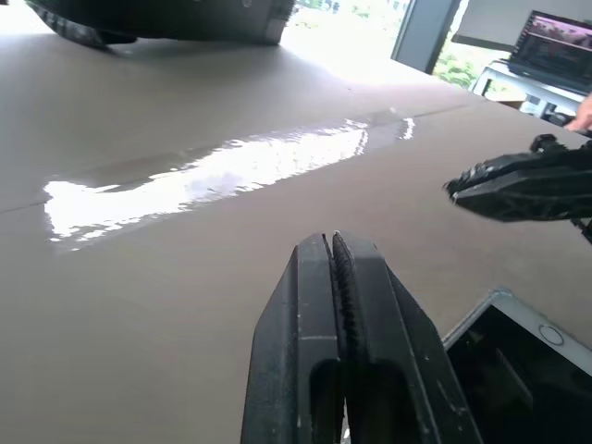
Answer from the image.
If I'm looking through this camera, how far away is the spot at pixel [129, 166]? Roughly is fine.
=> Approximately 20 cm.
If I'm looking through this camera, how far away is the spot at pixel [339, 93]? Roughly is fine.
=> Approximately 40 cm.
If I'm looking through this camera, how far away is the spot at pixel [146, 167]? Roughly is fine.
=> Approximately 20 cm.
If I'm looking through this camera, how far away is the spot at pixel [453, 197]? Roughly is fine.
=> Approximately 18 cm.
